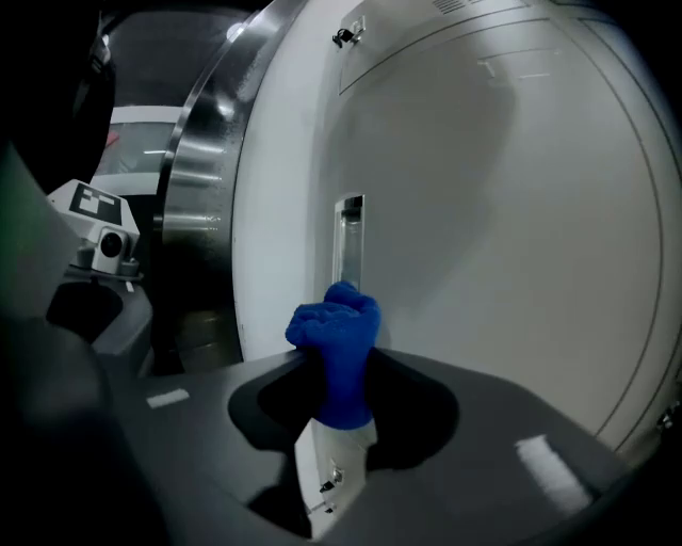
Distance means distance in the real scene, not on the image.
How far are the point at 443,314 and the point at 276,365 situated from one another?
0.10 m

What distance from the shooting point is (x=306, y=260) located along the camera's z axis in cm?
23.4

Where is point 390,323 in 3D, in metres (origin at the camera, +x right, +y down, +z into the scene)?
(0.039, 0.043, 0.124)

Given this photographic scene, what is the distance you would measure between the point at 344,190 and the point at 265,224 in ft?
0.39

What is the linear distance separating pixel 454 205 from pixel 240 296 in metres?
0.25

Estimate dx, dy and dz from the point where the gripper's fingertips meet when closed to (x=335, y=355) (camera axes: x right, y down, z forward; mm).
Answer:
(3, -2, -17)

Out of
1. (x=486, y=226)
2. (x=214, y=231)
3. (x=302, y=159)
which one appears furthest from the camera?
(x=302, y=159)

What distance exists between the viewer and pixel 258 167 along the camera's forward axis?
191 millimetres

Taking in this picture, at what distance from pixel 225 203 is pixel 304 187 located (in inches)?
4.71

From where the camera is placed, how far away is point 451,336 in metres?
0.09

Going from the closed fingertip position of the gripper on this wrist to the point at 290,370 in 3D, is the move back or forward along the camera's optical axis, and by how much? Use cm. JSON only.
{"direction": "back", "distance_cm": 4.0}

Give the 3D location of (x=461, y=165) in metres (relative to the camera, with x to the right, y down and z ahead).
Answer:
(0.075, -0.066, 0.077)

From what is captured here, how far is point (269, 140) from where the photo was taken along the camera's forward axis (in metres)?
0.19

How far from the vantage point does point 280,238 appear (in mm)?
219

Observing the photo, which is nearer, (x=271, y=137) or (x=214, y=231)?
(x=214, y=231)

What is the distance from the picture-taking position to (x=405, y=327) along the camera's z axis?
0.374 feet

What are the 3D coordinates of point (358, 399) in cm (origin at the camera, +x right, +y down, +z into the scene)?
(1.1, 8.6, 9.0)

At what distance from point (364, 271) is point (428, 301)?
6.1cm

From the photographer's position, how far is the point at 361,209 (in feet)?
0.47

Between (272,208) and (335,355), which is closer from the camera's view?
(335,355)

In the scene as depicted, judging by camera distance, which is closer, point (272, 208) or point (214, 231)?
point (214, 231)

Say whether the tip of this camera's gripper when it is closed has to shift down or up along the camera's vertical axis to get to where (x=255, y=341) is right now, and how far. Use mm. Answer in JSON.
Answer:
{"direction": "down", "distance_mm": 51}

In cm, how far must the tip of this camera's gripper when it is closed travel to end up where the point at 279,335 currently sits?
15.4

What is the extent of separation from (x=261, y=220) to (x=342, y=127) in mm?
161

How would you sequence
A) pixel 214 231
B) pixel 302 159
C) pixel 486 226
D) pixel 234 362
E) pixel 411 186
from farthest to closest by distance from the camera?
pixel 302 159, pixel 234 362, pixel 214 231, pixel 411 186, pixel 486 226

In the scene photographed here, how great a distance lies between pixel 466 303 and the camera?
82mm

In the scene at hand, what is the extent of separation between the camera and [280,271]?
0.729ft
